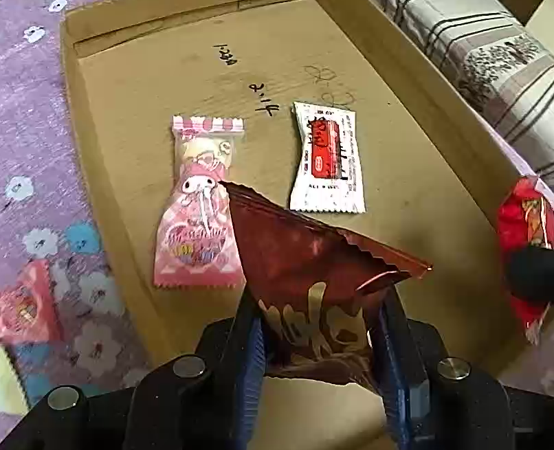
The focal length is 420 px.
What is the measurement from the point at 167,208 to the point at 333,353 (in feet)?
0.437

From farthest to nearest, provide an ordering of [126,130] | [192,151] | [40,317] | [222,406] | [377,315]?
[126,130] > [192,151] > [40,317] > [377,315] > [222,406]

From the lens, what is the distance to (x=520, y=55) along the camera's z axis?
59.6cm

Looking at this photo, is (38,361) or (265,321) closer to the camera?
(265,321)

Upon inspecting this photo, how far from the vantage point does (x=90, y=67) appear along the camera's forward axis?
25.8 cm

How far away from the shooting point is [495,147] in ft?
0.728

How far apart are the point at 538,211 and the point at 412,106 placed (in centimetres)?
15.4

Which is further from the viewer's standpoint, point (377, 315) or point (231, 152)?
point (231, 152)

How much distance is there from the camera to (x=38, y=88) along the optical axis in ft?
0.811

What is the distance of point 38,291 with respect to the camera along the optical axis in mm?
181

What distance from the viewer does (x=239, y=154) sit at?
23.8cm

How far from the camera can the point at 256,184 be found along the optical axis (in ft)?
0.761

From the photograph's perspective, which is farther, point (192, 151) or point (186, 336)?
point (192, 151)

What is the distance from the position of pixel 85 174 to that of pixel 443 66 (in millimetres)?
617

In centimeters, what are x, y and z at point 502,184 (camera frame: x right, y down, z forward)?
(13.3, -2.2, 22.4)

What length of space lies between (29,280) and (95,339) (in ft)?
0.141

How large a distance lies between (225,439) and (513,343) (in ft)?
0.586

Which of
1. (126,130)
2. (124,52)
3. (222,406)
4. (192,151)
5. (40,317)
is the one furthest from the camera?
(124,52)

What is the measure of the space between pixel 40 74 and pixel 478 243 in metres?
0.313

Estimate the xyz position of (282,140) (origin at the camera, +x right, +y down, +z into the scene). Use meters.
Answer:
(0.003, -0.050, 0.245)

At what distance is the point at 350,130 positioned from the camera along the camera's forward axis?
0.241m

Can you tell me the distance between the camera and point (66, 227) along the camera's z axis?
0.211 m

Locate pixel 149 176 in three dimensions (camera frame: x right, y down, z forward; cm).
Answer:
(-7.2, -2.6, 22.8)
